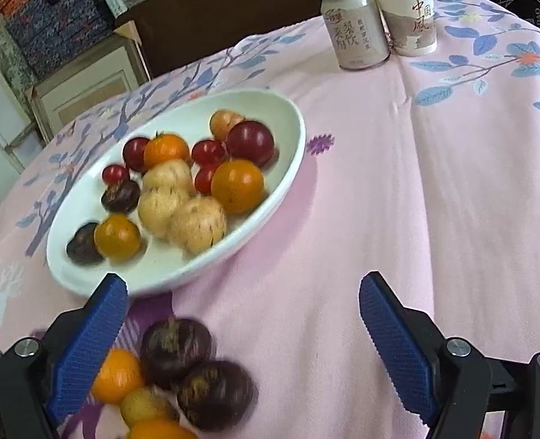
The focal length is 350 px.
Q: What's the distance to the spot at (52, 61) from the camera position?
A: Approximately 1.233 meters
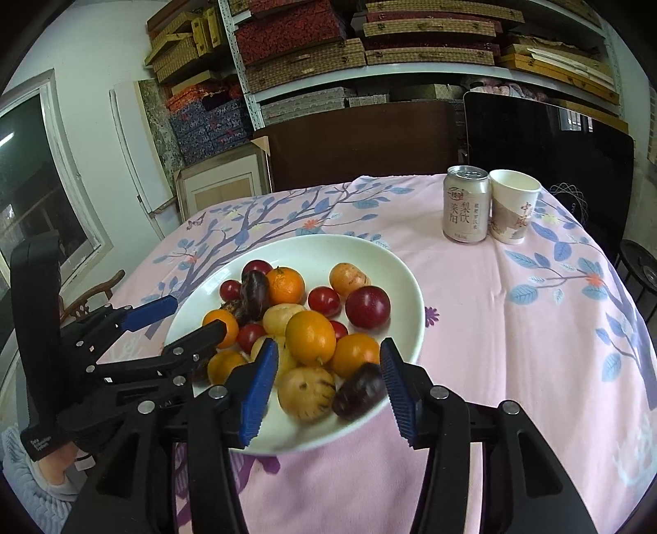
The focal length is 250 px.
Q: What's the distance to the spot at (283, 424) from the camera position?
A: Approximately 0.167 meters
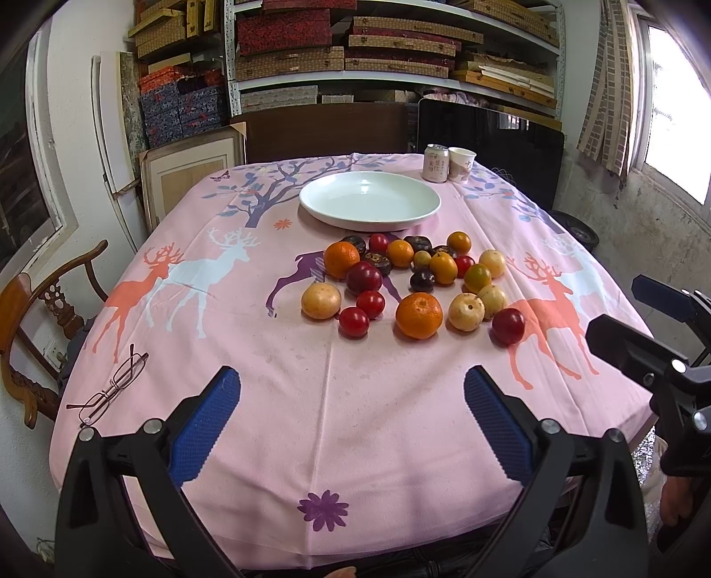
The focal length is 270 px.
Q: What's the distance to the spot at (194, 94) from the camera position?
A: Approximately 1.006 meters
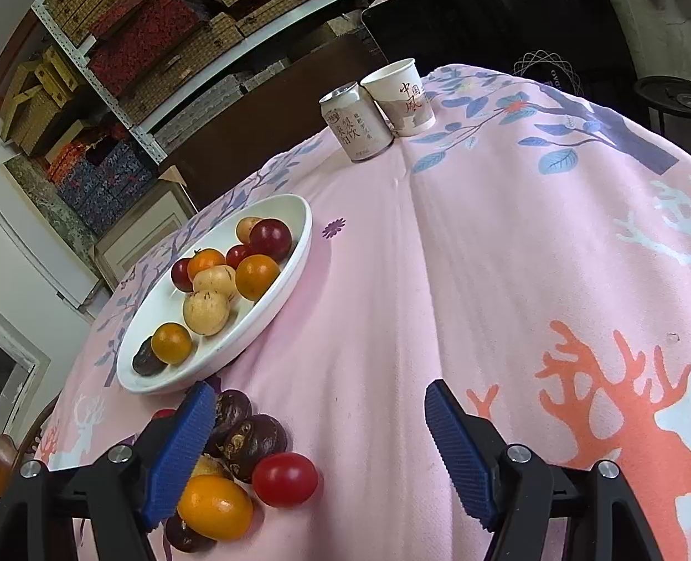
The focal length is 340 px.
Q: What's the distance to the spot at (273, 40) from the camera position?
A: Approximately 1.037 meters
